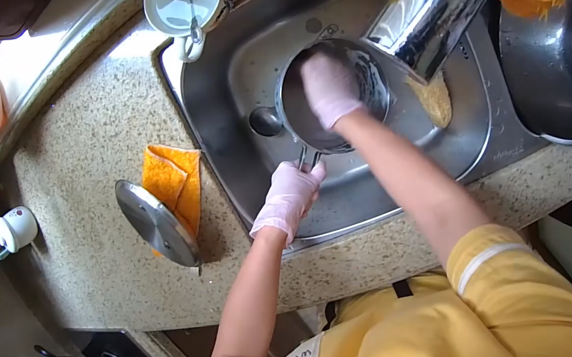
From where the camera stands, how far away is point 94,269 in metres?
0.62

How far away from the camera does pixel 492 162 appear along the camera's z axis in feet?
1.25

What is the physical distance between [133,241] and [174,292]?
0.425 ft

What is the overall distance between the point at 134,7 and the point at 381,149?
390mm

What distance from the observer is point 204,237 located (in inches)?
19.78

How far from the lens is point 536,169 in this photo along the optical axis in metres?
0.36

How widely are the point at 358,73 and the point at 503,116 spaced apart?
0.881ft

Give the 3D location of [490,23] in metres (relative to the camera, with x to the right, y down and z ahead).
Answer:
(0.370, -0.277, 0.426)

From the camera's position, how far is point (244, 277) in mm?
377

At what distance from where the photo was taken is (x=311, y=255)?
475 mm

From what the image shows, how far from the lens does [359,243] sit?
45.0cm

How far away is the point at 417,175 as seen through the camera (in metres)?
0.33

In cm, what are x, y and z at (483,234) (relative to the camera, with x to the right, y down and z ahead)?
(16.9, 5.2, 23.0)

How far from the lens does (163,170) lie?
1.485 ft

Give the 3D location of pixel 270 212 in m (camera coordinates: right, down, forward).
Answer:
(-0.020, 0.045, 0.410)

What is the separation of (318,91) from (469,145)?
247mm

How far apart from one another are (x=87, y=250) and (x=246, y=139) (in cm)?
45.5
